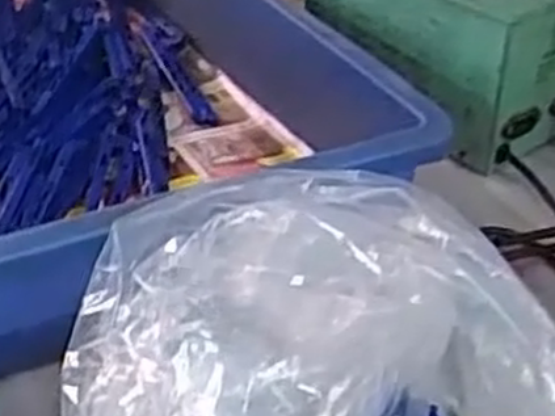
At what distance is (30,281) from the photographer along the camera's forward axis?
40.9cm

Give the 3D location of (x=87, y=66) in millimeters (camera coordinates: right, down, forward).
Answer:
(-118, -88, 640)

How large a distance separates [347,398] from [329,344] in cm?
2.0

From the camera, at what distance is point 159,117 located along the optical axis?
617 millimetres

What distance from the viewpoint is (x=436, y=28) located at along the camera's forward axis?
57.2 centimetres

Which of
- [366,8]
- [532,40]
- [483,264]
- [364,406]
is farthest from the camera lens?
[366,8]

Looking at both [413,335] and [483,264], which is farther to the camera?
[413,335]

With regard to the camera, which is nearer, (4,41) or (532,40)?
(532,40)

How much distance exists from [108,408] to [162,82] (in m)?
0.353

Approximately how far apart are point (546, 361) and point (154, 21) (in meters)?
0.460

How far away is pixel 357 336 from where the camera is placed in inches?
14.62

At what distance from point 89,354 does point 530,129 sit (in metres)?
0.344

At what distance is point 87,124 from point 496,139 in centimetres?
22.6

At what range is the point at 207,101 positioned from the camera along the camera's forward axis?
2.091 feet

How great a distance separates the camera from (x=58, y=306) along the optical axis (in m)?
0.426

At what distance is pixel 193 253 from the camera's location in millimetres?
363

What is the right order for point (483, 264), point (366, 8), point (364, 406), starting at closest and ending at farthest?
point (483, 264)
point (364, 406)
point (366, 8)

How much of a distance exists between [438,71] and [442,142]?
0.383 feet

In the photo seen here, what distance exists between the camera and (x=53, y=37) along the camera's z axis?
2.205 ft

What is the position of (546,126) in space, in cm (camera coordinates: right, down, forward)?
(15.0, -4.6, 60.5)

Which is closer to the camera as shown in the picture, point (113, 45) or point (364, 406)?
point (364, 406)

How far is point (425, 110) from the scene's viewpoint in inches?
19.27

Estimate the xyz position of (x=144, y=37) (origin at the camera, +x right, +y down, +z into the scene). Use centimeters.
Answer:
(-9.0, -11.6, 69.9)
